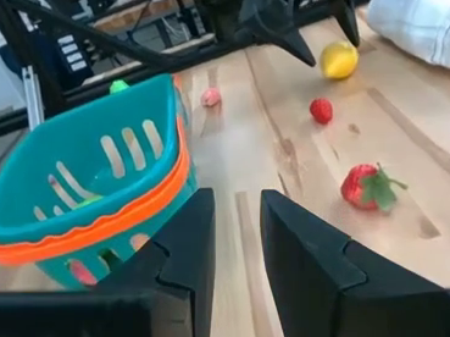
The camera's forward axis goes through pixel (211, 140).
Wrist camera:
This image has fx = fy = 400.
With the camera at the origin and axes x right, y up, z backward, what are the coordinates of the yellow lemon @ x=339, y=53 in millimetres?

(156, 102, -477)

